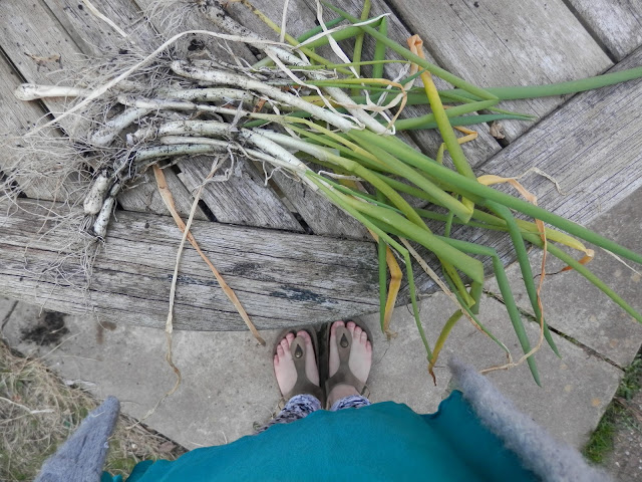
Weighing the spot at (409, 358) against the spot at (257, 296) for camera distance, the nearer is the spot at (257, 296).
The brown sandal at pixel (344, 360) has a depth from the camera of 167 centimetres.
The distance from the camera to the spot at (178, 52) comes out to 118 centimetres.
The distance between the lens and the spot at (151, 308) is 119 centimetres.
